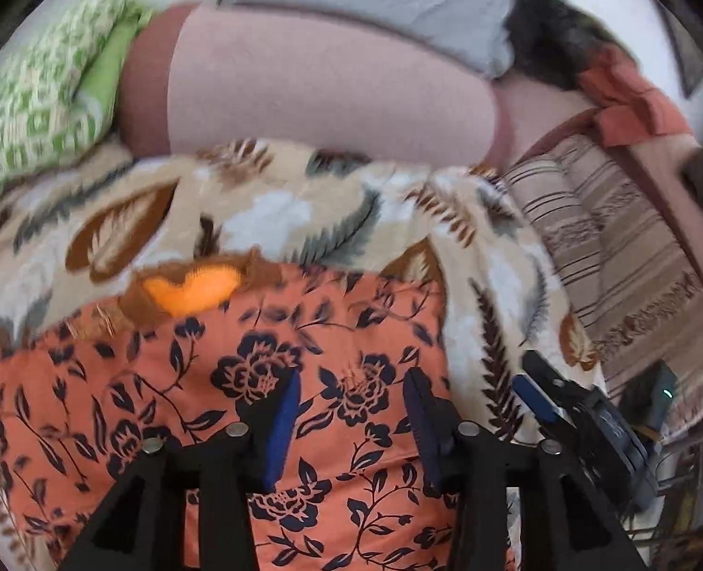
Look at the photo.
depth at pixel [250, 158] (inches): 14.3
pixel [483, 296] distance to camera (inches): 14.8
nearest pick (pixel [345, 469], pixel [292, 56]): pixel [345, 469]
